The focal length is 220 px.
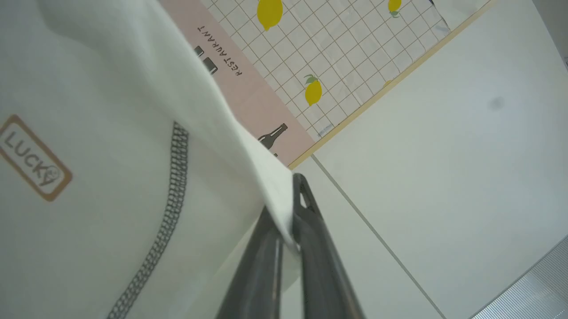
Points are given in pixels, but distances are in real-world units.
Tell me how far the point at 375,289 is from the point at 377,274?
75 mm

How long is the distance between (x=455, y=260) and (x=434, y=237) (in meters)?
0.163

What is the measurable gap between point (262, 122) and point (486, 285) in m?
1.271

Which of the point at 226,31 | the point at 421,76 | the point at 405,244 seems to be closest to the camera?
the point at 226,31

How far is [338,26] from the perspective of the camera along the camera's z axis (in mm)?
635

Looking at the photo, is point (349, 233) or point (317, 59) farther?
point (349, 233)

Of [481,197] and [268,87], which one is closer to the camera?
[268,87]

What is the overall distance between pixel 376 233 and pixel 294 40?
795mm

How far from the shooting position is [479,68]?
801 millimetres

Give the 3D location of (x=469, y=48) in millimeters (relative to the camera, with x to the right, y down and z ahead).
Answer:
(696, -414, 787)

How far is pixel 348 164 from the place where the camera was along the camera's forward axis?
2.780 ft

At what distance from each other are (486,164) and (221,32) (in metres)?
1.107

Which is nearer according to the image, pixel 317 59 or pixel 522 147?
pixel 317 59

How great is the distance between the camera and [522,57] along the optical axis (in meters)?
0.794

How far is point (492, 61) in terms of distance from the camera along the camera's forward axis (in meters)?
0.797

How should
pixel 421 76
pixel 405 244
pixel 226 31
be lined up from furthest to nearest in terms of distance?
pixel 405 244 → pixel 421 76 → pixel 226 31

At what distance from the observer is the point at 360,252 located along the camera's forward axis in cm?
91.4

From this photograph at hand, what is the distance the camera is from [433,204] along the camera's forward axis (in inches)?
35.00

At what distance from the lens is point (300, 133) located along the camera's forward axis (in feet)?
2.217

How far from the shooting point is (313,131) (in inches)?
26.71

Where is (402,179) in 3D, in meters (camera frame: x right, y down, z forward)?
(0.474, 0.084, 0.866)

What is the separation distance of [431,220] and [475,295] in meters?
0.482

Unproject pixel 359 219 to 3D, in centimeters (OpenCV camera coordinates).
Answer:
(31.2, 25.1, 89.0)
